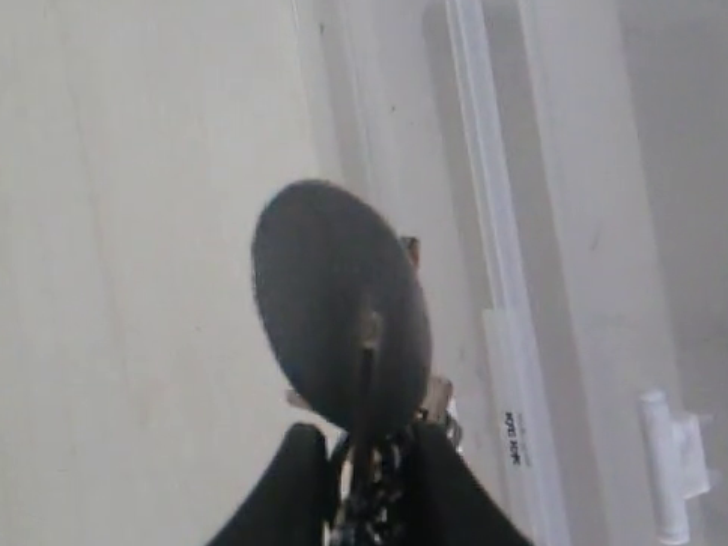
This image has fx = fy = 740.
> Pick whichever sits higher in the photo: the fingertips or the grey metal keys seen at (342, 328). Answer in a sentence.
The grey metal keys seen at (342, 328) is higher in the photo.
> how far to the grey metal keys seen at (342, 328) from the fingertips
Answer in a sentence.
The gap between the jaw tips and the grey metal keys seen at (342, 328) is about 1 inch.
